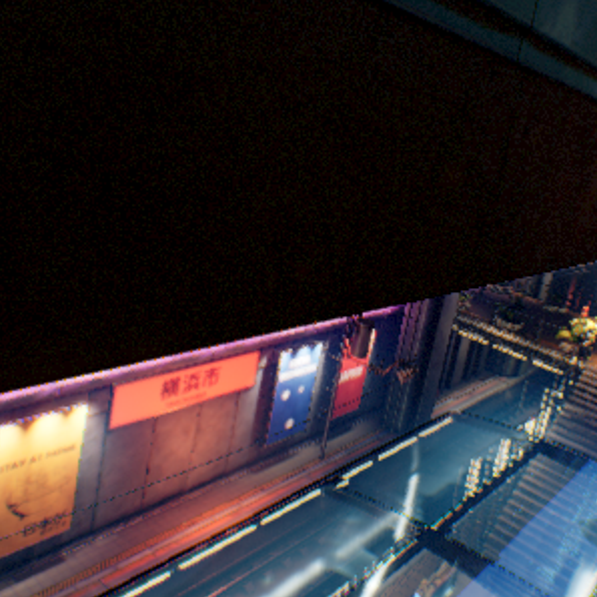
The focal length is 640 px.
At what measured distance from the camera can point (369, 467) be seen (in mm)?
32299

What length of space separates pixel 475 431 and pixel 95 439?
77.0ft

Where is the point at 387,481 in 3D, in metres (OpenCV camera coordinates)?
(4.54, 8.85, 32.36)

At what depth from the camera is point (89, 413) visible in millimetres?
22297

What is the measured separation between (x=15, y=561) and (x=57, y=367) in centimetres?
2363

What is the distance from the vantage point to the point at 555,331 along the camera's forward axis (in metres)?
35.6

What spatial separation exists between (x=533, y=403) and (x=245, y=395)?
25070mm

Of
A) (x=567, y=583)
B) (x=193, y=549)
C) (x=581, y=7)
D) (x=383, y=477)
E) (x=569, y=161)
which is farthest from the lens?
(x=383, y=477)

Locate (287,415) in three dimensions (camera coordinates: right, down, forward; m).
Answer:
(-0.33, 5.06, 29.46)

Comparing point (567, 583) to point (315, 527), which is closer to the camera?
point (567, 583)

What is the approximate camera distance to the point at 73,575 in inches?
886

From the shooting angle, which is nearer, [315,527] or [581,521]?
[581,521]

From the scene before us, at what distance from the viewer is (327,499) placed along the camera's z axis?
29867mm

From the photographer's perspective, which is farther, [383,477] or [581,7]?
[383,477]

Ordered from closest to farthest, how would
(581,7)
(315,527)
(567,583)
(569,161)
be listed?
(581,7) → (569,161) → (567,583) → (315,527)

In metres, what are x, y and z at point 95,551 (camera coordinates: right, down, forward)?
(-6.71, 8.41, 23.67)

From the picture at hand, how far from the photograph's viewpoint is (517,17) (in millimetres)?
2622

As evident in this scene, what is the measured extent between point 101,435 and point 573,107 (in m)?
21.9

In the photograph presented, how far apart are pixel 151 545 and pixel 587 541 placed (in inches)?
653

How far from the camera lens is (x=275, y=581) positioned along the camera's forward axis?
2521 cm

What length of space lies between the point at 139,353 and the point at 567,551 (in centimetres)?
2788

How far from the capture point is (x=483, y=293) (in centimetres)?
4114

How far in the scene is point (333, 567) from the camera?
2606 cm
